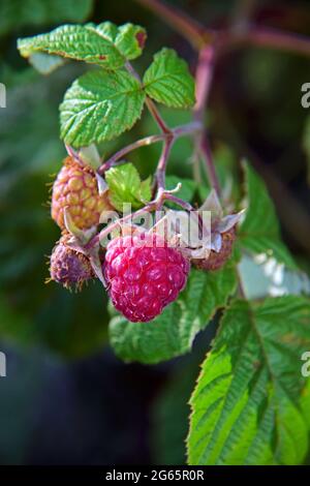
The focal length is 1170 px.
Q1. What's the camera's distance to the green leaf at (x=174, y=320)? Reply in plain English.
A1. Close to 288 millimeters.

Q2. Does the ripe red raspberry at (x=144, y=275) have a width larger than 30 millimeters? Write 1 for yes and 0 for no.
A2. 0

Q3. Estimate the true distance between the green leaf at (x=174, y=320) and the ripe red raspberry at (x=144, y=275). Reply in plain English.
A3. Straight line: 39 millimeters.

